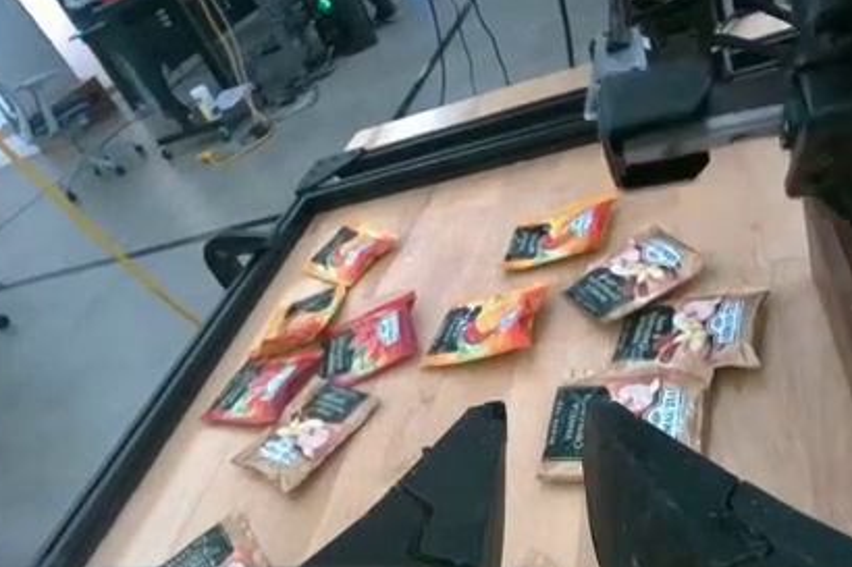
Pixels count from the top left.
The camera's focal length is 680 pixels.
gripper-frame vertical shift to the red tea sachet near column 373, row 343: 0.122 metres down
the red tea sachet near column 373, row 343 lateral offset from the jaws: 0.077 metres to the left
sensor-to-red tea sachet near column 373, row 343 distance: 0.444 metres
